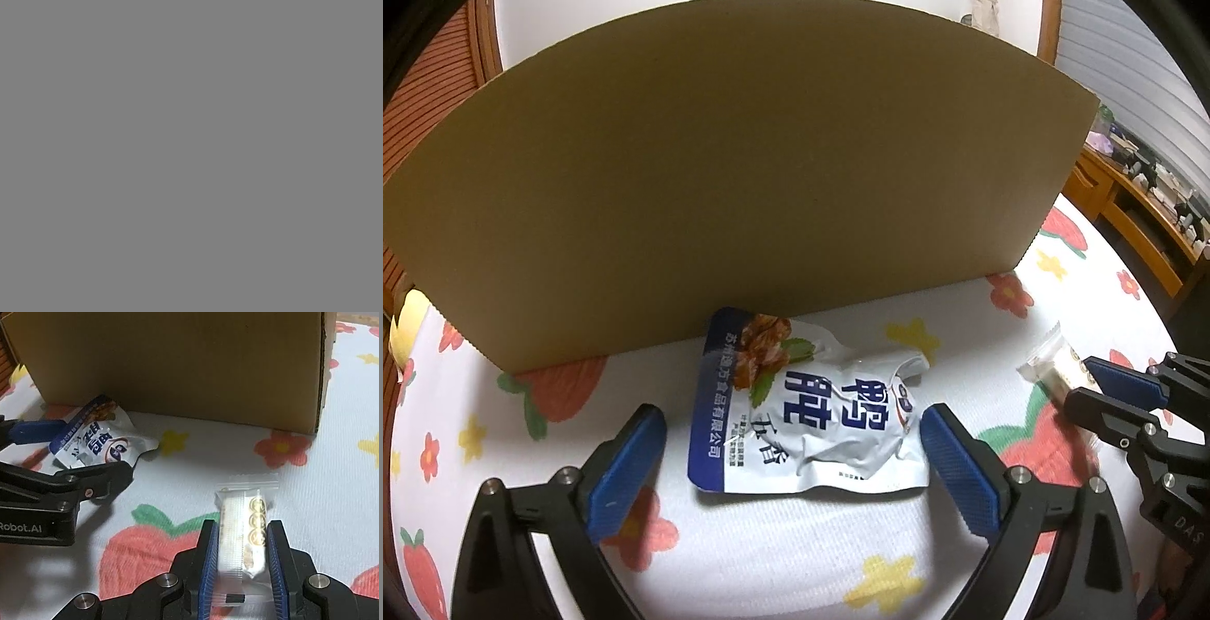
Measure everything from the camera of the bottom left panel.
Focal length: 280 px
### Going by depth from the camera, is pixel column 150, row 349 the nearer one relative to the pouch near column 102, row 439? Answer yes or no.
Yes.

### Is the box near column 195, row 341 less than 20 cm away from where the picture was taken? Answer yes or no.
Yes.

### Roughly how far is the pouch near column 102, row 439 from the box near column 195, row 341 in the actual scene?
95 mm.

